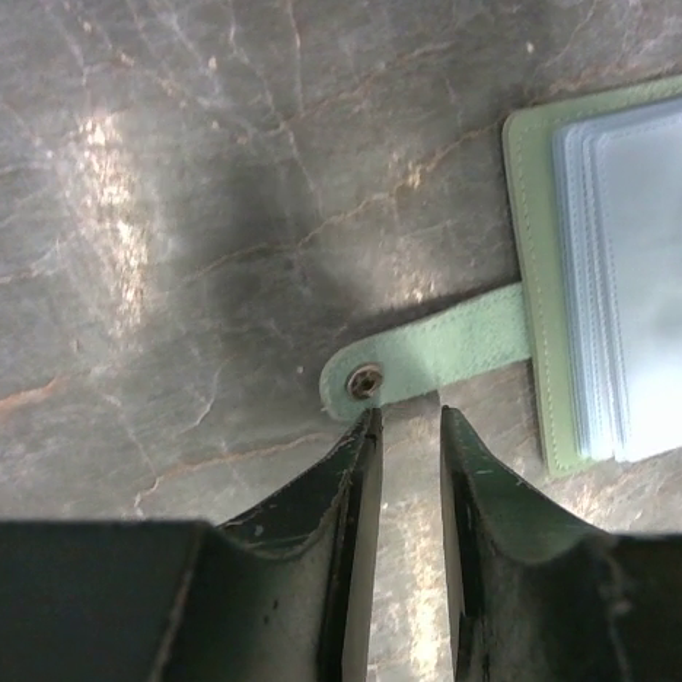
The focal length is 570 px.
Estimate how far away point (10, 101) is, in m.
0.106
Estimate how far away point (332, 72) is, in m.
0.119
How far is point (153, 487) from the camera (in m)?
0.142
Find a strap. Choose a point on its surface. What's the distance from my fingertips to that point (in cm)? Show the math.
Where the fingertips would meet: pixel (408, 427), depth: about 14.9 cm
Strap: pixel (477, 335), depth: about 15.0 cm
Forward = object depth - fingertip depth = 15.0 - 14.9 = 0.1 cm
Right of the fingertips: about 1.8 cm
Down from the fingertips: about -2.4 cm
Straight-line distance = sqrt(forward^2 + right^2 + down^2) = sqrt(0.1^2 + 1.8^2 + (-2.4)^2) = 3.0 cm
